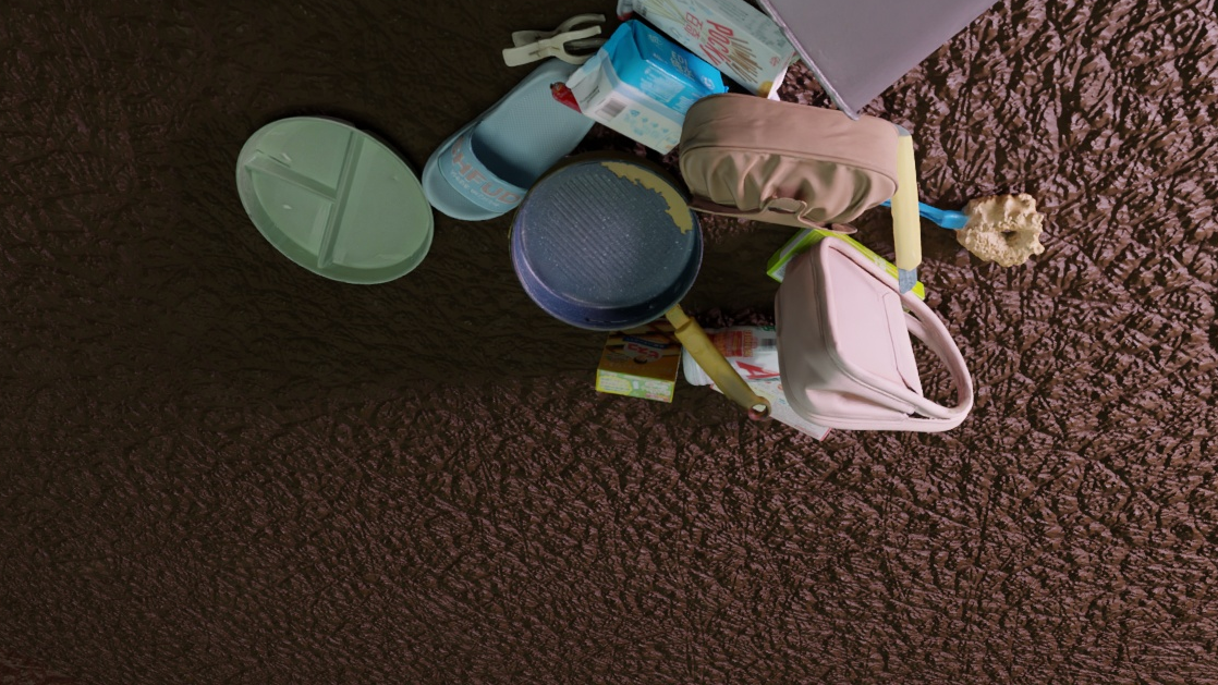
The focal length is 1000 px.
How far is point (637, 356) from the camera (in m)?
1.133
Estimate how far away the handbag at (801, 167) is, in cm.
94.3
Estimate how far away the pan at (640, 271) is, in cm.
105.0
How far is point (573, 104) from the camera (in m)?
0.974
